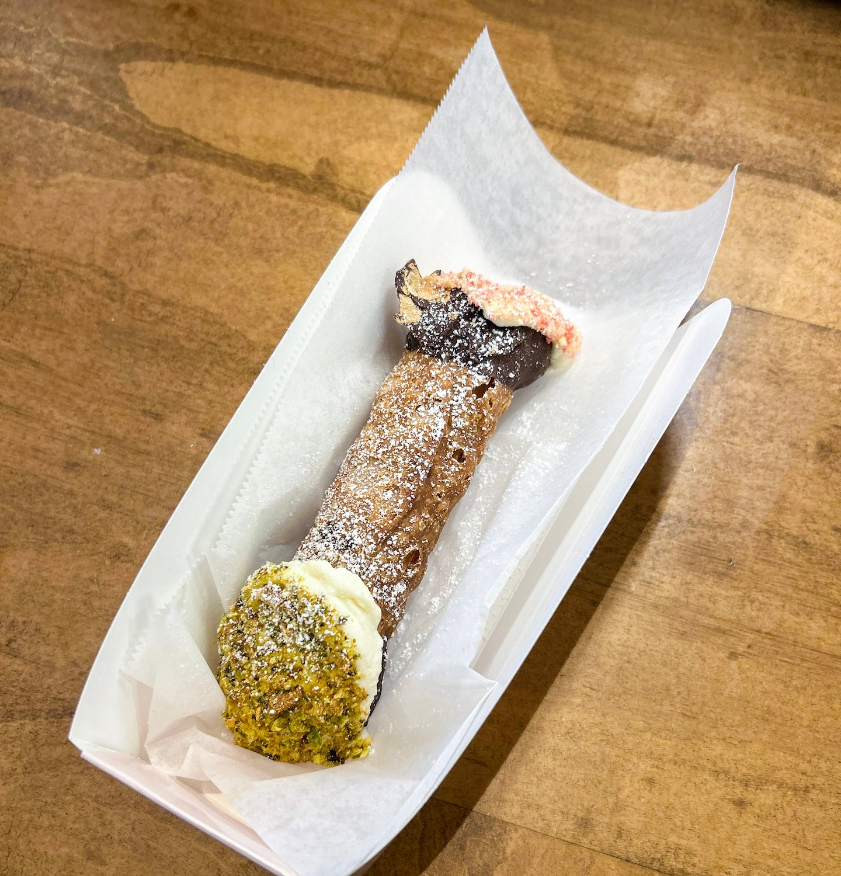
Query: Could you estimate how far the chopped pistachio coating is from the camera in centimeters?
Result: 27.6 cm
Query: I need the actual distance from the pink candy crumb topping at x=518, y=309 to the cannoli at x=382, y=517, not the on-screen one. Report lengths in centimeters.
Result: 6.4 cm
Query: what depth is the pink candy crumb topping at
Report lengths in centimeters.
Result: 30.2 cm
